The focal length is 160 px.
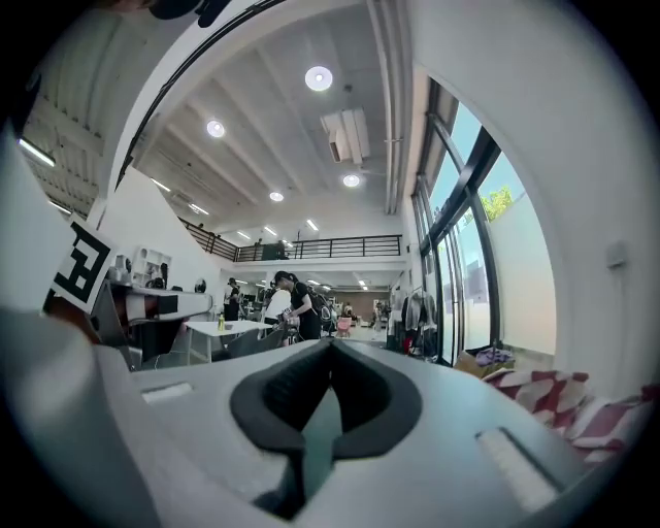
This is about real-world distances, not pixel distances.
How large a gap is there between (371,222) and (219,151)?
626.1 centimetres

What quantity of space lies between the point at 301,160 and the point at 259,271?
4645 millimetres

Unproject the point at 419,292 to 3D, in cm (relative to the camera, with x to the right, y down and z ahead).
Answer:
(181.4, 57.4, 291.7)

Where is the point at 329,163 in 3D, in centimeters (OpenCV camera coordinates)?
(-4.7, -349.9, 482.1)

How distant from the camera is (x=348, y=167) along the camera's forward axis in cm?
487.8

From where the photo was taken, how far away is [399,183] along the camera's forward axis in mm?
4306

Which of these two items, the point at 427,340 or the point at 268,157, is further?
the point at 268,157

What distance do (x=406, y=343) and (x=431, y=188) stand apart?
3.715m

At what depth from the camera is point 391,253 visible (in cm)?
516.6

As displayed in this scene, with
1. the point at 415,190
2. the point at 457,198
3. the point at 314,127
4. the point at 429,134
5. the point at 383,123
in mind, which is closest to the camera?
the point at 457,198

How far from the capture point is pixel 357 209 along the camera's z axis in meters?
5.900

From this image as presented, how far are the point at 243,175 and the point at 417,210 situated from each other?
6.566 metres

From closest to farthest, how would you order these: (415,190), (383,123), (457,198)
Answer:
(457,198) → (383,123) → (415,190)

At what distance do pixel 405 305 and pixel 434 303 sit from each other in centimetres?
74.8

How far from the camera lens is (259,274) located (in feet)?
20.694

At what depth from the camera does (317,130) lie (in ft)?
12.112

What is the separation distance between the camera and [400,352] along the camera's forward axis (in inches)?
132.45

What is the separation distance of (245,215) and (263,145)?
145.24 inches

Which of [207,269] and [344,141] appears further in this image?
[207,269]

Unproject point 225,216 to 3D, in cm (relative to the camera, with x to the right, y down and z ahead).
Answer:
(-570.9, -262.5, 727.0)

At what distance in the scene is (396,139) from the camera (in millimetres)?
2984

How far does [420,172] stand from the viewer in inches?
137.06

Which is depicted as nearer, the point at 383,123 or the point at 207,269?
the point at 383,123
